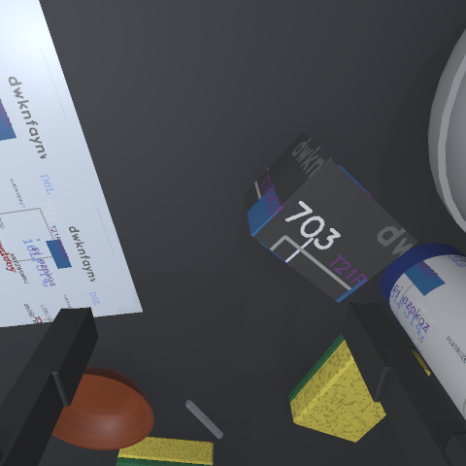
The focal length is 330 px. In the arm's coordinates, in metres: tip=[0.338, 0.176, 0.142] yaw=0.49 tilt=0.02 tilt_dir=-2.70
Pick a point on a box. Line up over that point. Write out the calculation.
Box: pixel (323, 220)
Spot straight below the gripper: (220, 212)
Offset right in the image ~ 0.047 m
Offset up in the image ~ 0.020 m (measured parallel to the ground, though from here the point appears below the landing spot)
Image right, in the arm's axes = (cos(yaw), sin(yaw)) = (cos(0.49), sin(0.49)) = (0.882, 0.471)
Image up, in the arm's axes = (-sin(yaw), cos(yaw)) = (-0.471, 0.882)
Move = offset right * image right + offset up * image up = 0.047 * (0.882, 0.471) + 0.020 * (-0.471, 0.882) = (0.032, 0.040) m
Goal = tip + move = (0.338, 0.176) + (0.032, 0.040) = (0.370, 0.216) m
Distance to move = sqrt(0.032**2 + 0.040**2) = 0.051 m
Lined up before the move (within 0.02 m)? 0.051 >= 0.02, so no
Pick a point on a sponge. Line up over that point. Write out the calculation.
Sponge: pixel (337, 396)
Spot straight below the gripper: (220, 212)
Offset right in the image ~ 0.087 m
Offset up in the image ~ -0.141 m
Image right, in the arm's axes = (cos(yaw), sin(yaw)) = (cos(0.49), sin(0.49)) = (0.882, 0.471)
Image up, in the arm's axes = (-sin(yaw), cos(yaw)) = (-0.471, 0.882)
Move = offset right * image right + offset up * image up = 0.087 * (0.882, 0.471) + (-0.141) * (-0.471, 0.882) = (0.143, -0.083) m
Goal = tip + move = (0.338, 0.176) + (0.143, -0.083) = (0.481, 0.093) m
Distance to move = sqrt(0.143**2 + (-0.083)**2) = 0.165 m
Lined up before the move (within 0.02 m)? 0.165 >= 0.02, so no
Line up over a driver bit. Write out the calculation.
Driver bit: pixel (204, 418)
Spot straight below the gripper: (220, 212)
Offset right in the image ~ -0.018 m
Offset up in the image ~ -0.201 m
Image right, in the arm's axes = (cos(yaw), sin(yaw)) = (cos(0.49), sin(0.49)) = (0.882, 0.471)
Image up, in the arm's axes = (-sin(yaw), cos(yaw)) = (-0.471, 0.882)
Move = offset right * image right + offset up * image up = -0.018 * (0.882, 0.471) + (-0.201) * (-0.471, 0.882) = (0.079, -0.186) m
Goal = tip + move = (0.338, 0.176) + (0.079, -0.186) = (0.417, -0.010) m
Distance to move = sqrt(0.079**2 + (-0.186)**2) = 0.202 m
Lined up before the move (within 0.02 m)? 0.202 >= 0.02, so no
